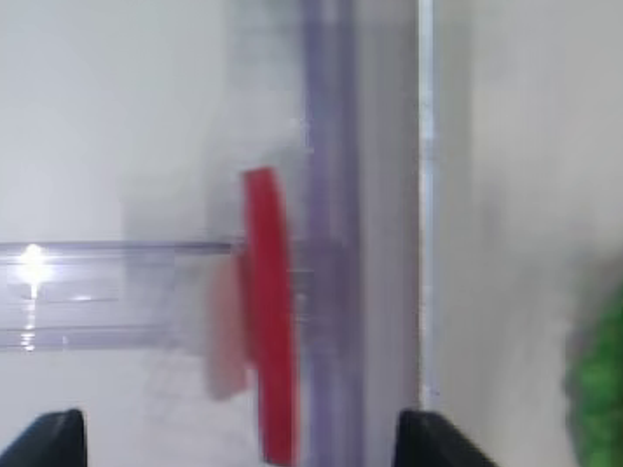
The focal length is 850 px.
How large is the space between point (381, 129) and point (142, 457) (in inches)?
5.23

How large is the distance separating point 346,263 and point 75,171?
9.1cm

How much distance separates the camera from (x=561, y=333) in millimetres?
288

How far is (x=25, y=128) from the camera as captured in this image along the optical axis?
0.260 m

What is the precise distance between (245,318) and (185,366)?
0.194ft

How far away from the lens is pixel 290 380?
8.28 inches

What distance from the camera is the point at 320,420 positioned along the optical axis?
285mm

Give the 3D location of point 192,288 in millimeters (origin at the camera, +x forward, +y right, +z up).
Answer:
(272, -38, -18)

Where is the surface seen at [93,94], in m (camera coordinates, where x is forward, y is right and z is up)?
(0.261, -0.068, 0.043)

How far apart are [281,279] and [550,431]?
0.135m

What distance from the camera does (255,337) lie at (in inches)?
8.63

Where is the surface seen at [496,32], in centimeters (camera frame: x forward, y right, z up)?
(27.2, 5.6, 6.2)

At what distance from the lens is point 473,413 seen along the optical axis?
0.289m

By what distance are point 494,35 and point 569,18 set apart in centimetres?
2.3

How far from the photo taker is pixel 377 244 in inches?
10.87

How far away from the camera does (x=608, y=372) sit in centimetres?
26.8

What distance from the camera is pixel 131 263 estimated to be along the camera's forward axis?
0.269 meters

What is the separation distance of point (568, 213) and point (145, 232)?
13.5 cm
